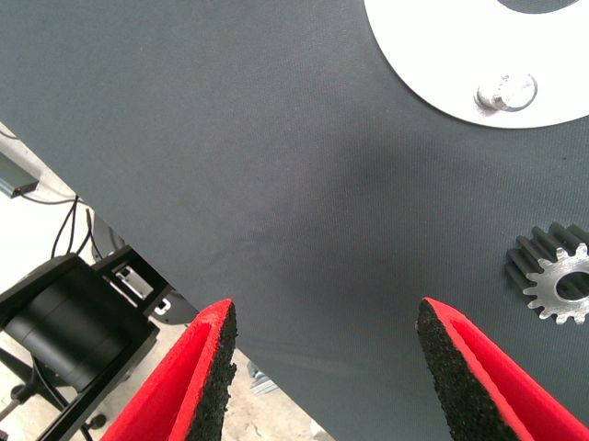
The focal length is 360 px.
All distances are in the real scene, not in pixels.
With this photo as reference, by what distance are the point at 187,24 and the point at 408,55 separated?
0.338 ft

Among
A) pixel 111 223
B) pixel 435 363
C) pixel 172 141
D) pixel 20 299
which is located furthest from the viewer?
pixel 20 299

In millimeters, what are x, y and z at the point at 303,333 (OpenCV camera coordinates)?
(4, 67, 223)

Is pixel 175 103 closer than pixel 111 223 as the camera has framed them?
Yes

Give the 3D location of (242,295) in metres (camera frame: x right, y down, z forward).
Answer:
(-0.034, 0.042, 0.220)

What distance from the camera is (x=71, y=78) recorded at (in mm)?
187

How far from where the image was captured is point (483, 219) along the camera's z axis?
17.6 cm

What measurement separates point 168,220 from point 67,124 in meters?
0.077

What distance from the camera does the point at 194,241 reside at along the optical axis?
0.212 m

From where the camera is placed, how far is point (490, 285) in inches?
7.43

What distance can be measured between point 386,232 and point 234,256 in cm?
8.9

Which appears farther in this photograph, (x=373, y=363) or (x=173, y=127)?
(x=373, y=363)

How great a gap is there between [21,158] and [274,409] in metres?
1.426

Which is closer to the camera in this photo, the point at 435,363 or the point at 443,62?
the point at 435,363

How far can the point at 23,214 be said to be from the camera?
53.20 inches

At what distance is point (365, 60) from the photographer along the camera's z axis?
0.157 meters

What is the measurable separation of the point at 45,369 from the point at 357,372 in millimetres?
627

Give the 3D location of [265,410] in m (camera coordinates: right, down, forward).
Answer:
(-0.140, 0.814, 1.564)

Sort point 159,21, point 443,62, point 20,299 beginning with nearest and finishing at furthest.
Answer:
point 443,62
point 159,21
point 20,299

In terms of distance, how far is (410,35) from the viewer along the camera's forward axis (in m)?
0.145

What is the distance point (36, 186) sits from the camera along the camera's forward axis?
1322 millimetres

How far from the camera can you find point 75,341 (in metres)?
0.442

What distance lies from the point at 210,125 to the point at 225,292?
0.102 m
